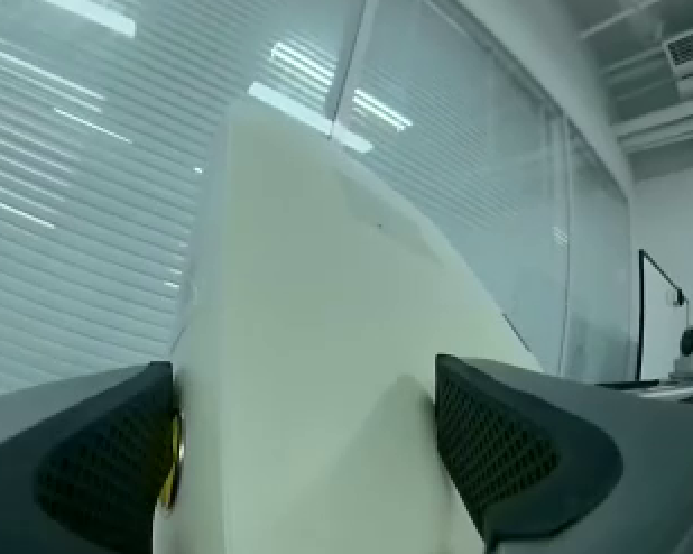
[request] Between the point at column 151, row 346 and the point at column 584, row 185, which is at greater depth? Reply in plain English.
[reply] Between the point at column 151, row 346 and the point at column 584, row 185, the object deeper in the scene is the point at column 584, row 185.
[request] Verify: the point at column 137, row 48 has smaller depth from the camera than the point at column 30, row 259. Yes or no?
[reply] no
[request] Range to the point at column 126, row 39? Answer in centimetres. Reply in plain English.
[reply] The camera is separated from the point at column 126, row 39 by 39.3 centimetres.
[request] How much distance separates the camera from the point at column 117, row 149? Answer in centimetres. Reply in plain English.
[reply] The estimated depth of the point at column 117, row 149 from the camera is 41.2 centimetres.
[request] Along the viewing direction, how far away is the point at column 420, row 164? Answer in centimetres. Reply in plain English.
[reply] The range from the camera to the point at column 420, row 164 is 77.4 centimetres.
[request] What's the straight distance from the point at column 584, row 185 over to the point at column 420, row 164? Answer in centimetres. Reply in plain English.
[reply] The vector from the point at column 584, row 185 to the point at column 420, row 164 has a length of 112.5 centimetres.
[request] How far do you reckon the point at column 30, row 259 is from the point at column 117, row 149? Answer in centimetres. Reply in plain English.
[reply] Measured point to point, the point at column 30, row 259 and the point at column 117, row 149 are 20.8 centimetres apart.
